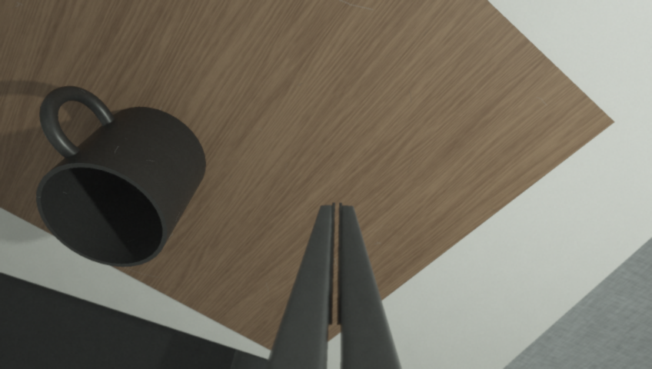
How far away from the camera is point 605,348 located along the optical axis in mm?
1334

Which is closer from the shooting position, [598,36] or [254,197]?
[598,36]

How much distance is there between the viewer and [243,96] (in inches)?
12.80

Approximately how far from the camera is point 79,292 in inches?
18.33

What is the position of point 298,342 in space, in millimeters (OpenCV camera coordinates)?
(-5, 30, 85)

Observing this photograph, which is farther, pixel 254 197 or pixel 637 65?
pixel 254 197

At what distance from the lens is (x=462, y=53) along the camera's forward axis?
0.296 m

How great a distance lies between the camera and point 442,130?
1.075 ft

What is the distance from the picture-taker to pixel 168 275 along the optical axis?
43.7 cm

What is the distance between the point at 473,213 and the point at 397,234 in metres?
0.066

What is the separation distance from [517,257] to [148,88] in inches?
13.17

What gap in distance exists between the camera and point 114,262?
31.3 cm

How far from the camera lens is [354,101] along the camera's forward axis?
32.0 cm

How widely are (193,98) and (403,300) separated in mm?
268

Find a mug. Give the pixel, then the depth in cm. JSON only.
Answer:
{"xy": [106, 200], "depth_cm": 35.1}

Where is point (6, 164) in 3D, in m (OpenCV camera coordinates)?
(-0.271, -0.017, 0.377)

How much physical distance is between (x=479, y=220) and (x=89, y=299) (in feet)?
1.316

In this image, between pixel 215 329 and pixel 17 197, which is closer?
pixel 17 197
